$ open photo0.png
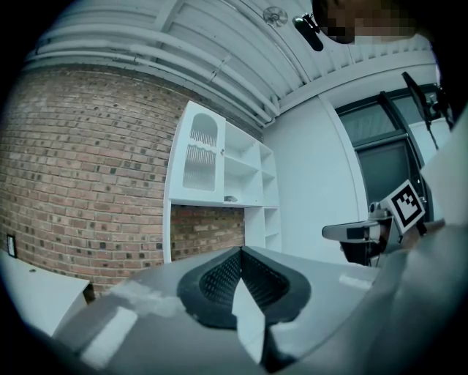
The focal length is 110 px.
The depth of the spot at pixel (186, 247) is 0.72 meters.
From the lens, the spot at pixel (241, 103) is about 1.25 meters away.
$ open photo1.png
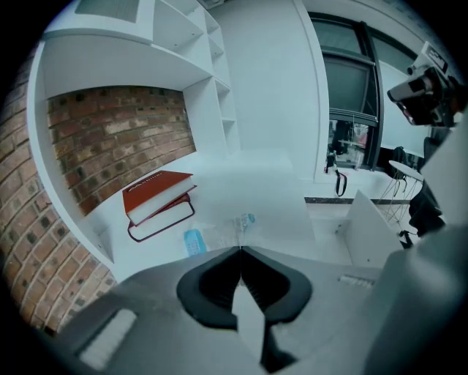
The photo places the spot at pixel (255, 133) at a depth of 1.04 meters.
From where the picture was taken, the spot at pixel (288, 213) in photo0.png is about 1.26 meters away.
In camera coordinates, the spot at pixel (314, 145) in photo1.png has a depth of 0.94 meters.
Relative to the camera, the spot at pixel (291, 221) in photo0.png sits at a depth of 1.22 meters.
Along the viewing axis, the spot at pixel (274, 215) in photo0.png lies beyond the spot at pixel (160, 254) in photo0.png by 0.50 meters.
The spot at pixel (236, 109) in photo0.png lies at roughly 1.33 meters from the camera.
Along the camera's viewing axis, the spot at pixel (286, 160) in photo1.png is 0.51 meters out.
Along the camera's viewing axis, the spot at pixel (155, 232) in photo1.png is 0.20 meters out.
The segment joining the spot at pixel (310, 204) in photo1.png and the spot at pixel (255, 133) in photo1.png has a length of 1.10 meters.
